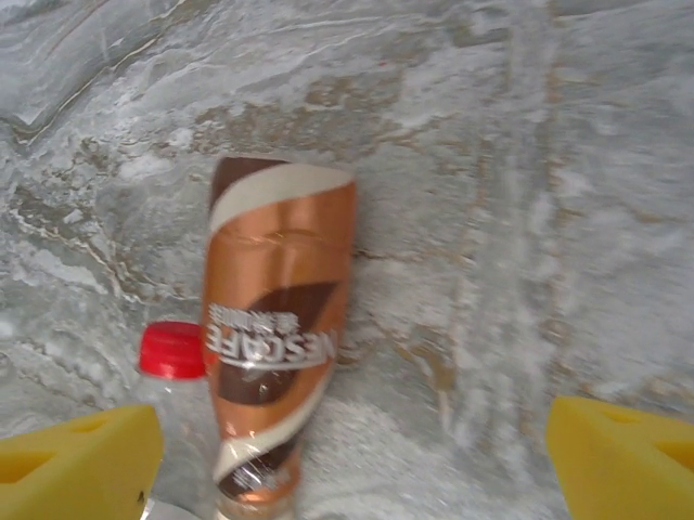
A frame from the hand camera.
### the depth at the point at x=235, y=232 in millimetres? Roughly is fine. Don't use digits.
one hundred forty-nine millimetres

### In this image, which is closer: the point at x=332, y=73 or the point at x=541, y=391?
the point at x=541, y=391

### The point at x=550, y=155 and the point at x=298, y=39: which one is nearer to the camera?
the point at x=550, y=155

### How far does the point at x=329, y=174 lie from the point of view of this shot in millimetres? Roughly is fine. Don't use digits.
one hundred fifty-two millimetres

